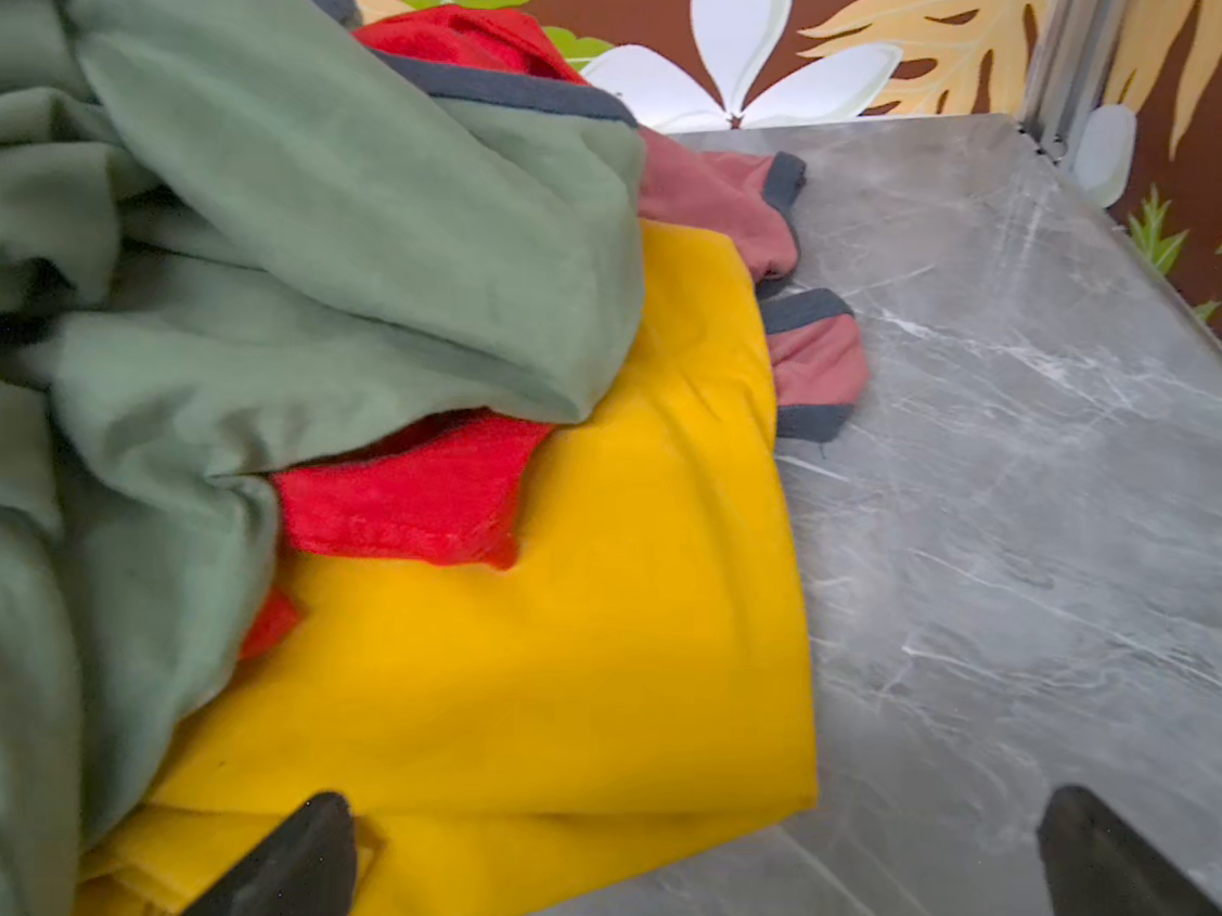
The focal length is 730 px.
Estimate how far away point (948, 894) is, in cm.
18.6
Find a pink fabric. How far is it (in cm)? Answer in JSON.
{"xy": [820, 356], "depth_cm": 29.1}
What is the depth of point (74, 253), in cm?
16.2
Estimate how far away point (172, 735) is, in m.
0.163
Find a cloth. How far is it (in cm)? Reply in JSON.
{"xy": [553, 722], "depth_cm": 19.3}
